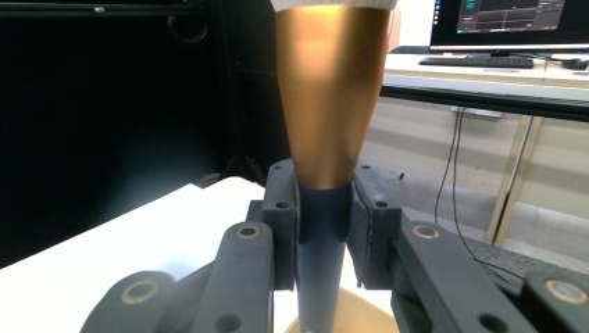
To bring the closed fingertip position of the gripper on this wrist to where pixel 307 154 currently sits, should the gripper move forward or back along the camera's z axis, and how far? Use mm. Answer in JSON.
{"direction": "back", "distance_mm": 30}

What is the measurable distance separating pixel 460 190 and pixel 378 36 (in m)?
1.526

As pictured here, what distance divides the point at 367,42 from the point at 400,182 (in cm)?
182.9

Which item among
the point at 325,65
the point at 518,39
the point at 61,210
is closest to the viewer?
the point at 325,65

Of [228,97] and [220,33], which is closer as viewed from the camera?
[220,33]

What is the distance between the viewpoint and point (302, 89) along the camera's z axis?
0.074 metres

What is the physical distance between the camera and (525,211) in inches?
52.49

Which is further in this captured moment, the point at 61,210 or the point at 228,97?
the point at 228,97

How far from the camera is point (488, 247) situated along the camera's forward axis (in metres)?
1.348

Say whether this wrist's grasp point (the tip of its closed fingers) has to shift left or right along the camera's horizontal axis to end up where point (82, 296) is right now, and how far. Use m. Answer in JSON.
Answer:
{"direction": "left", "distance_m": 0.258}

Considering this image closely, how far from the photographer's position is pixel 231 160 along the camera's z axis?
63.47 inches

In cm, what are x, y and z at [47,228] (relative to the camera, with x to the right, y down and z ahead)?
(-91.6, 23.4, 111.6)

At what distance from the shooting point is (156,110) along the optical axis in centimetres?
131.7

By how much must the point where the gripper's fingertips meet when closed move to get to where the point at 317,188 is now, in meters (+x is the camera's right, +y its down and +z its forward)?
(-0.002, 0.000, -0.026)

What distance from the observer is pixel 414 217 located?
1524 millimetres

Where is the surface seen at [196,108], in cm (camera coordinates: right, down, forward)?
(-47.3, -27.7, 146.9)

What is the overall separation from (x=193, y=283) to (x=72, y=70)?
1.291 metres

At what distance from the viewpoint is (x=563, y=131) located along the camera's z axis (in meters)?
1.054

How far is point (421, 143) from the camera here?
1373 mm

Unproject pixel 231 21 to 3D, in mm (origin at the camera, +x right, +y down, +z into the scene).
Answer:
(-278, -644, 1340)

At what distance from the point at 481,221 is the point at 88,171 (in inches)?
66.86

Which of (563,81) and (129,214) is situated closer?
(129,214)

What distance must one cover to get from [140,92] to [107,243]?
0.982 metres

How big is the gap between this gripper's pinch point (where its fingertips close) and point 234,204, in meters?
0.424

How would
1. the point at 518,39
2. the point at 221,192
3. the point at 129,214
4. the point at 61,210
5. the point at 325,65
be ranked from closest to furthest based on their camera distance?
the point at 325,65 < the point at 129,214 < the point at 221,192 < the point at 61,210 < the point at 518,39

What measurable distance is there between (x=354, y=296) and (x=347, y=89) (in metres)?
0.177

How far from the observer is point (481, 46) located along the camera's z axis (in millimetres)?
1398
